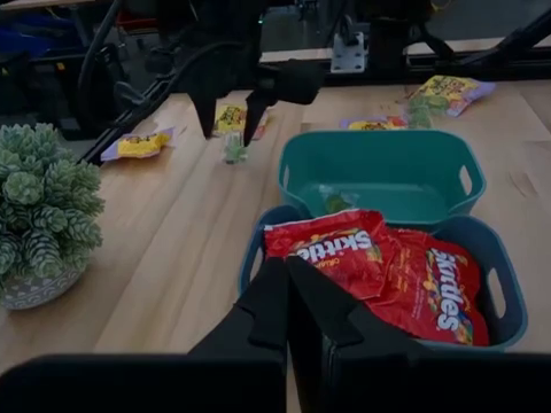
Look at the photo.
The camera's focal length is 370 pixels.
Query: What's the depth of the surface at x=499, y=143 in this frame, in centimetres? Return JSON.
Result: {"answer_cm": 42.6}
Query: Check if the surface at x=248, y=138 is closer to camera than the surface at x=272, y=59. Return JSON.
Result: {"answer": true}
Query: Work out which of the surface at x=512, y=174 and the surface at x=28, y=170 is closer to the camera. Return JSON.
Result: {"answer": "surface at x=28, y=170"}
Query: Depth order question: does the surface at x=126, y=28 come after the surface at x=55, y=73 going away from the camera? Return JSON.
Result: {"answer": true}
